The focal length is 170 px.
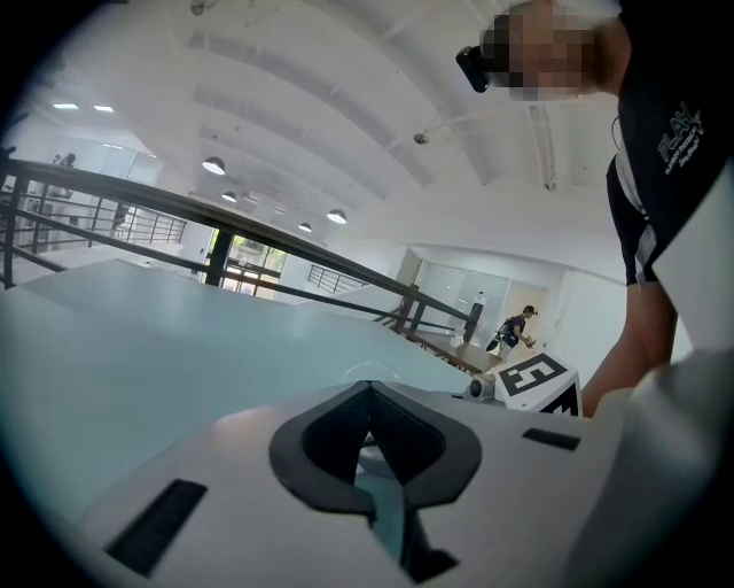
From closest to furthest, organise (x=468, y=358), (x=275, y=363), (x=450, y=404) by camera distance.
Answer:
(x=450, y=404), (x=275, y=363), (x=468, y=358)

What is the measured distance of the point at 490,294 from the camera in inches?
159.25

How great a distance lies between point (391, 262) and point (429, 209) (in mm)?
1637

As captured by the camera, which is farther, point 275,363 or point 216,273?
point 216,273

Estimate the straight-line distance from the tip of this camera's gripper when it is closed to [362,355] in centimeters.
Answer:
40.0

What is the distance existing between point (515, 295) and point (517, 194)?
8.218 ft

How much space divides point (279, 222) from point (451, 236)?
5421 millimetres

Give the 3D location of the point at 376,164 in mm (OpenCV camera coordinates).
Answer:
(222, -2970, 3459)

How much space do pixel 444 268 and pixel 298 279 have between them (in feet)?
16.231

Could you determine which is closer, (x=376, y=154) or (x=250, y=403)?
(x=250, y=403)

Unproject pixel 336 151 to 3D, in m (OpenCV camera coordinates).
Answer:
(-0.691, -3.236, 3.255)

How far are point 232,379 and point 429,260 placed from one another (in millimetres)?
5578

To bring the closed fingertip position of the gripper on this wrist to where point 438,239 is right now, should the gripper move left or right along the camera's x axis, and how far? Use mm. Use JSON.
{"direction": "right", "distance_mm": 1465}

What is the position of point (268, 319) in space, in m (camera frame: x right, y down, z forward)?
(-0.291, 0.078, 0.472)

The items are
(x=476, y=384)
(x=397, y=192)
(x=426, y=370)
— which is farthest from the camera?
(x=397, y=192)

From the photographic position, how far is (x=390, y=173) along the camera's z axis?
363.8cm

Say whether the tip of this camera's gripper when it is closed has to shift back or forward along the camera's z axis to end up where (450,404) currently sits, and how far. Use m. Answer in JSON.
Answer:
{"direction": "back", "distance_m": 0.035}

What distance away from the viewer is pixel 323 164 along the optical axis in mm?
3690

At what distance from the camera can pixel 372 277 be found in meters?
1.054

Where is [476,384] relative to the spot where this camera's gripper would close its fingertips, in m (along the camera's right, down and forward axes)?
(0.104, 0.039, 0.038)

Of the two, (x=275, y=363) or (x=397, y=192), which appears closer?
(x=275, y=363)

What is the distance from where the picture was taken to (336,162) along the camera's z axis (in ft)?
11.869

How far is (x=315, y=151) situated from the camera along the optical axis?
3317 millimetres

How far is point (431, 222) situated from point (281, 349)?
3.927 metres

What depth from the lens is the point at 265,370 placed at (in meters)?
0.260

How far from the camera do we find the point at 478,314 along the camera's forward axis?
254.3cm

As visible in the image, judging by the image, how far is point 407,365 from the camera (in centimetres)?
52.6
